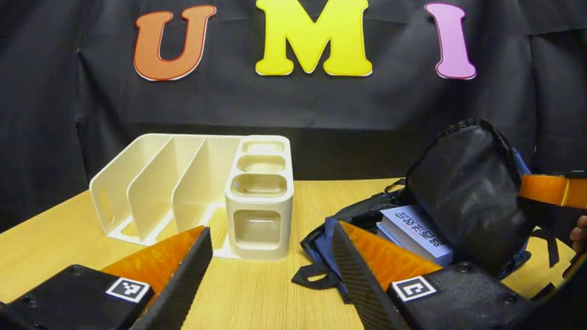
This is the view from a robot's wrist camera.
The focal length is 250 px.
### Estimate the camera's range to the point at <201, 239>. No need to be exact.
Close to 0.13m.

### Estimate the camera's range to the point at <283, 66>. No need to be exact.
Close to 0.63m.

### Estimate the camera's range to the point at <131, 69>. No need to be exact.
Close to 0.62m.

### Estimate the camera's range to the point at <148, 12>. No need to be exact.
Close to 0.56m.

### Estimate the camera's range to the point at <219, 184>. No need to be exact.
Close to 0.52m.

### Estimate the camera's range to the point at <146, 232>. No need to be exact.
Close to 0.36m.

